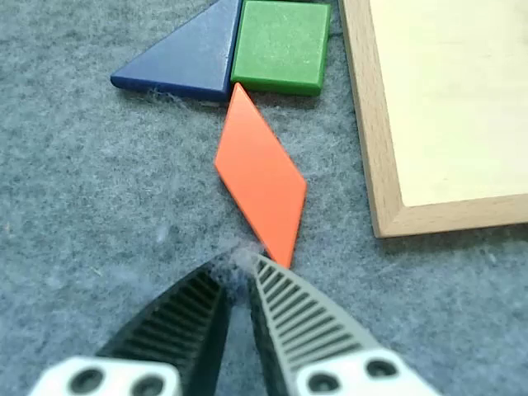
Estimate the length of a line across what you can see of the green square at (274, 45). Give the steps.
True span: about 3.4 cm
Endpoints: (237, 42), (326, 50)
Span in the image = sqrt((326 - 237)^2 + (50 - 42)^2) = 89 px
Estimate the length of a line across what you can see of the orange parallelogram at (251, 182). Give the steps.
True span: about 2.5 cm
Endpoints: (231, 195), (290, 158)
Span in the image = sqrt((290 - 231)^2 + (195 - 158)^2) = 70 px
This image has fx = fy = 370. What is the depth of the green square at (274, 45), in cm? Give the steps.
Distance from the camera = focal length * true span / span in the image = 370 * 3.4 / 89 = 14.1 cm
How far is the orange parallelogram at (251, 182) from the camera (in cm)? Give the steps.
Distance from the camera = focal length * true span / span in the image = 370 * 2.5 / 70 = 13.2 cm
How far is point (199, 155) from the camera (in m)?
0.144
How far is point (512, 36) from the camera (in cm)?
14.2
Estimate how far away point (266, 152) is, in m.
0.133
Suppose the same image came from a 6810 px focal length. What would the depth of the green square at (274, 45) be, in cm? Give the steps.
Distance from the camera = focal length * true span / span in the image = 6810 * 3.4 / 89 = 260.2 cm
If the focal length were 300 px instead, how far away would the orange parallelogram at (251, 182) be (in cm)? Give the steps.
Distance from the camera = focal length * true span / span in the image = 300 * 2.5 / 70 = 10.7 cm
